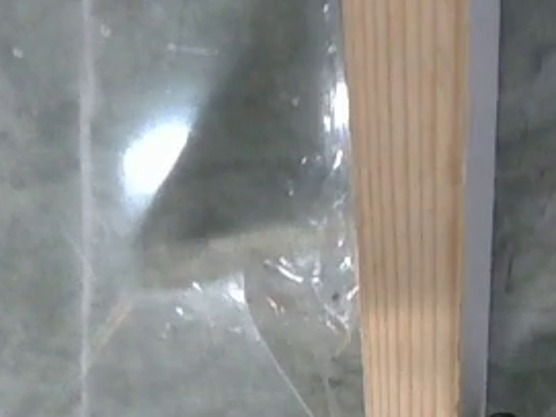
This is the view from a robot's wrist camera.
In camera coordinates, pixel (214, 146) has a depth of 152 mm.
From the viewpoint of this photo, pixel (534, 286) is 141 mm away.
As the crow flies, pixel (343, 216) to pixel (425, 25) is 40 mm.
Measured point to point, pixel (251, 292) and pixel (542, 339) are 52 mm apart.
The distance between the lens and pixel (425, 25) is 118 mm.
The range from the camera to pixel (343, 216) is 149 mm.
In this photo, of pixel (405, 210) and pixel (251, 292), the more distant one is pixel (251, 292).
